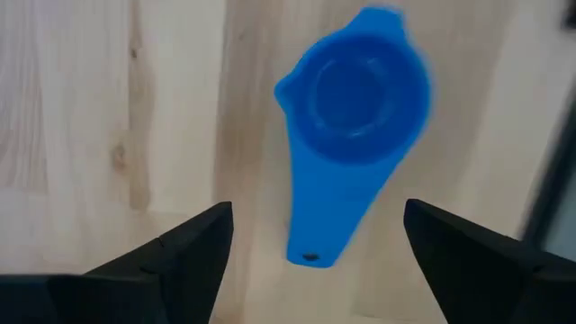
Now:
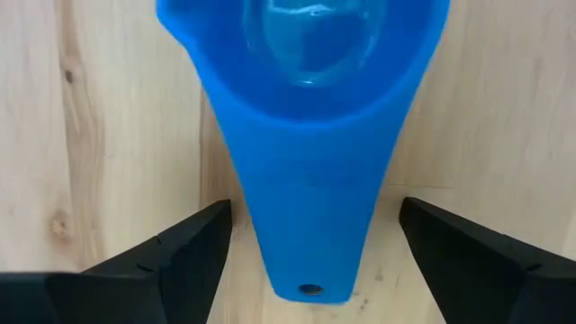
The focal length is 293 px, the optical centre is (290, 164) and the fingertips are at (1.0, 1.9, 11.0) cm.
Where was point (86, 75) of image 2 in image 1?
[145, 55]
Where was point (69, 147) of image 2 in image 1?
[130, 103]
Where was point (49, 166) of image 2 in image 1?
[115, 115]
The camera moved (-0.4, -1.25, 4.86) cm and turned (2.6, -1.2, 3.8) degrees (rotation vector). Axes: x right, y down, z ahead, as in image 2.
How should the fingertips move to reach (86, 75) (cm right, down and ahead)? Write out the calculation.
In image 1: (145, 55)
Lens distortion: small
With the camera's turn undone = (145, 55) rotated by (-2.6, 1.2, -3.8) degrees = (148, 80)
Disparity in x = 148 - 86 = 62 px
Pixels from centre = 148 - 290 = -142 px
Depth = (focal length * move right - pixels from centre * move ahead) / disparity = (293 * (-0.4) - (-142) * 4.86) / 62 = (-117.2 - (-690.12)) / 62 = 572.92 / 62 = 9.2 cm
Right of the camera = (x - centre x) * depth / focal length = (86 - 290) * 9.2 / 293 = -6.4 cm
Down from the camera = (y - centre y) * depth / focal length = (75 - 164) * 9.2 / 293 = -2.8 cm
From the fingertips = (right, down, depth) - fingertips = (-6.4, -2.8, 9.2) - (1.0, 1.9, 11.0) = (-7.4, -4.7, -1.8) cm
Would closing now pinch that exact spot? no
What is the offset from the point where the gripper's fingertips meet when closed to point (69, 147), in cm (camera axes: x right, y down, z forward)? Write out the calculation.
In image 1: (130, 103)
Lens distortion: small
With the camera's turn undone = (130, 103) rotated by (-2.6, 1.2, -3.8) degrees = (136, 128)
Disparity in x = 136 - 69 = 67 px
Pixels from centre = 136 - 290 = -154 px
Depth = (focal length * move right - pixels from centre * move ahead) / disparity = (293 * (-0.4) - (-154) * 4.86) / 67 = (-117.2 - (-748.44)) / 67 = 631.24 / 67 = 9.4 cm
Right of the camera = (x - centre x) * depth / focal length = (69 - 290) * 9.4 / 293 = -7.1 cm
Down from the camera = (y - centre y) * depth / focal length = (147 - 164) * 9.4 / 293 = -0.5 cm
From the fingertips = (right, down, depth) - fingertips = (-7.1, -0.5, 9.4) - (1.0, 1.9, 11.0) = (-8.1, -2.4, -1.6) cm
Would closing now pinch that exact spot? no
